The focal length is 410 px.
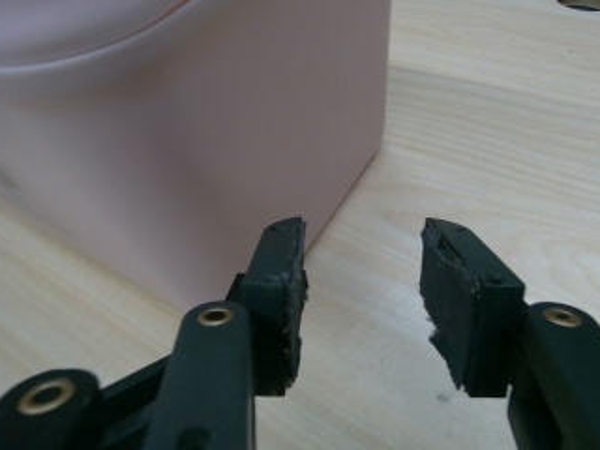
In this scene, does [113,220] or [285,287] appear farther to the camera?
[113,220]

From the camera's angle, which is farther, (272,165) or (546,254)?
(546,254)

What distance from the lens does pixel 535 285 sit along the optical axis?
0.168m

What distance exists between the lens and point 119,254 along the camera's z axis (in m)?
0.157

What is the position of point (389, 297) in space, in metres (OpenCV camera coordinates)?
(0.039, 0.031, 0.175)

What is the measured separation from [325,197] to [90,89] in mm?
116

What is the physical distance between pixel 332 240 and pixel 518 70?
18.2 centimetres

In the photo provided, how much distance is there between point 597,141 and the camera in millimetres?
213

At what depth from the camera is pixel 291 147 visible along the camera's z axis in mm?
139

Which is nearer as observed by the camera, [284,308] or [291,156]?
[284,308]

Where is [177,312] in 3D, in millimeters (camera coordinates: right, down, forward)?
(-54, 39, 184)

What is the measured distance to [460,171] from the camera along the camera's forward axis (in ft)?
0.701

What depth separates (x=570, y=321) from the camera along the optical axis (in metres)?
0.066

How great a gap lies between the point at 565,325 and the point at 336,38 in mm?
116

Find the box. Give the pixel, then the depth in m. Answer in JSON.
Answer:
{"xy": [164, 132], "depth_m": 0.102}

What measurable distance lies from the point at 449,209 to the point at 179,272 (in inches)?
5.29

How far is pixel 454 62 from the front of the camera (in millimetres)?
275

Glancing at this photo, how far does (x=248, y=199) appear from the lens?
0.123 metres
